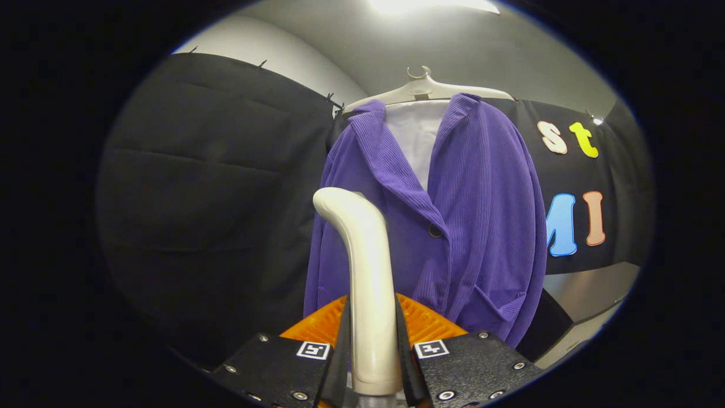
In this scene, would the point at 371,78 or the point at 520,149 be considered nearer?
the point at 520,149

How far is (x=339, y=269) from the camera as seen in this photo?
0.297 metres

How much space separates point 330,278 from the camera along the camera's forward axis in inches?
11.88

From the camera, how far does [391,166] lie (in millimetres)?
274

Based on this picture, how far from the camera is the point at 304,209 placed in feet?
2.933

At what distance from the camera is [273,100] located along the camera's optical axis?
781 millimetres

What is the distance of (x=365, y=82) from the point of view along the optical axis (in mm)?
2410

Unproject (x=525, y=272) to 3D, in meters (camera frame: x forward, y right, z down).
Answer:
(0.167, 0.214, 0.101)

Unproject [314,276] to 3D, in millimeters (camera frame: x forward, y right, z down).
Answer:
(328, -93, 155)

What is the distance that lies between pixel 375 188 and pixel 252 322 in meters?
0.852

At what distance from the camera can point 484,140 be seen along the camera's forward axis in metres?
0.225

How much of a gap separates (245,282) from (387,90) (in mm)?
3301

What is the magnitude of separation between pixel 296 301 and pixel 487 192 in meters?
0.908

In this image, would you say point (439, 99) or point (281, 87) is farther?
point (281, 87)

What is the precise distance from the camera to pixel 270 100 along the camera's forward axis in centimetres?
76.3

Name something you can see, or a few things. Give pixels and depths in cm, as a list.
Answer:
- purple corduroy jacket [459,217]: 22.1 cm

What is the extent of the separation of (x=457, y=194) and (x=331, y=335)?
23.1 centimetres

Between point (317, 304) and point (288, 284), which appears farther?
point (288, 284)
